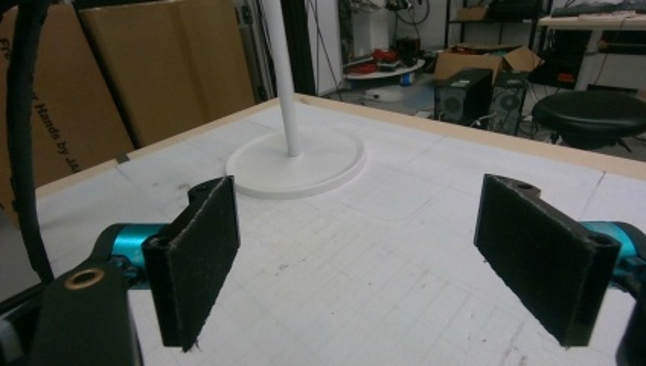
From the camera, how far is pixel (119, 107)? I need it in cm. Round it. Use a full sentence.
The depth of pixel (119, 107) is 167 centimetres.
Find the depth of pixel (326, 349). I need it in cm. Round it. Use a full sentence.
Pixel (326, 349) has a depth from the camera of 24 centimetres.
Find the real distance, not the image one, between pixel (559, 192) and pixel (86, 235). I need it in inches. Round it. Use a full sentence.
Measured in 3D, the distance from pixel (559, 192) to pixel (86, 235) is 22 inches.
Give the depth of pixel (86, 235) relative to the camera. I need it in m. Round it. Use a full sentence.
Along the camera's viewing axis, pixel (86, 235) is 0.40 metres out.
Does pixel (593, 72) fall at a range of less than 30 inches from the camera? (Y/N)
N
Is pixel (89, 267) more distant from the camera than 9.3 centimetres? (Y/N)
N
